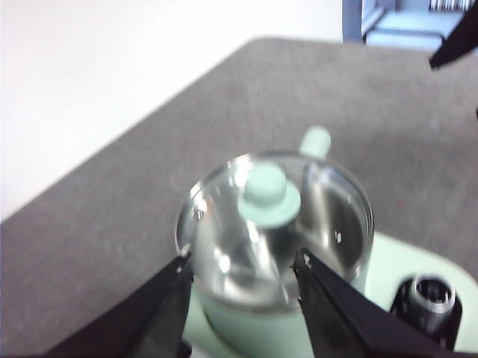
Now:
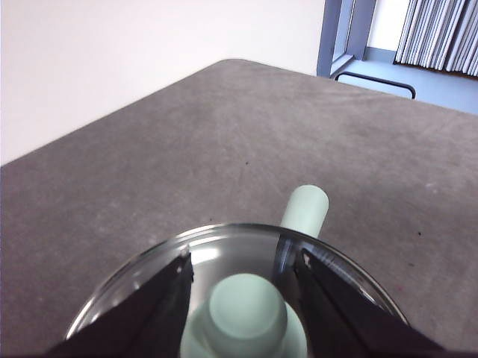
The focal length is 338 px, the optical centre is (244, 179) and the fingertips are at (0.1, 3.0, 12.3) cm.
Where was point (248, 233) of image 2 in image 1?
[270, 159]
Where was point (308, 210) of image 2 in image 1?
[315, 145]
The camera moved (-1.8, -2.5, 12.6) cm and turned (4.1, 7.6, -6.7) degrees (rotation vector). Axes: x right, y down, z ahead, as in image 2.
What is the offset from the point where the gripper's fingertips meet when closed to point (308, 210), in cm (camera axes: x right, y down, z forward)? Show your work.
In image 1: (315, 145)
Lens distortion: small
With the camera's turn undone = (315, 145) rotated by (-4.1, -7.6, 6.7) degrees = (271, 175)
Parallax in x = 271 - 308 = -37 px
Pixels from centre = 271 - 244 = 27 px
Depth = (focal length · move right - pixels from centre · move ahead) / parallax = (338 · (-1.8) - 27 · 12.6) / (-37) = (-608.4 - 340.2) / (-37) = -948.6 / (-37) = 25.6 cm
Right of the camera = (x - centre x) · depth / focal length = (308 - 244) · 25.6 / 338 = 4.8 cm
Down from the camera = (y - centre y) · depth / focal length = (210 - 179) · 25.6 / 338 = 2.3 cm
From the fingertips = (right, down, depth) - fingertips = (4.8, 2.3, 25.6) - (0.1, 3.0, 12.3) = (4.7, -0.7, 13.3) cm
Between the fingers? no
